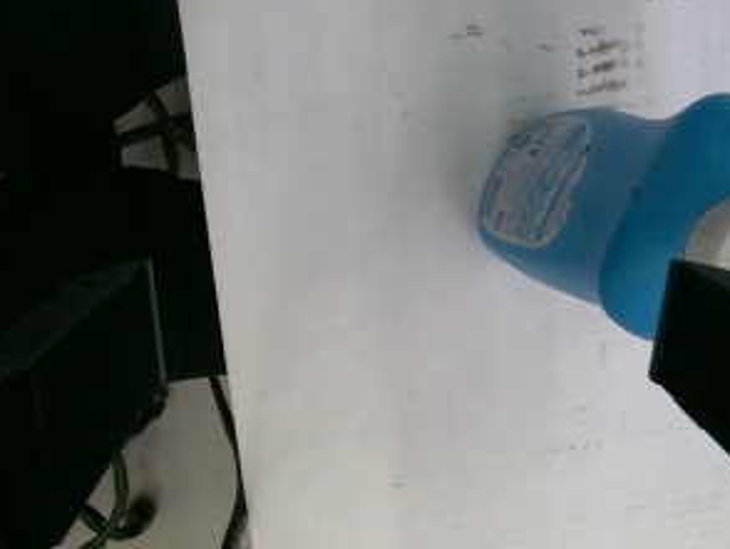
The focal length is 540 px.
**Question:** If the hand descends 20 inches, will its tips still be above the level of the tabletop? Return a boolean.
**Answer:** false

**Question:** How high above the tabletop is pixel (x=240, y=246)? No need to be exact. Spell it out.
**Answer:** zero inches

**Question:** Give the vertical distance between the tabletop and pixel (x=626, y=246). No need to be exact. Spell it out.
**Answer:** six inches

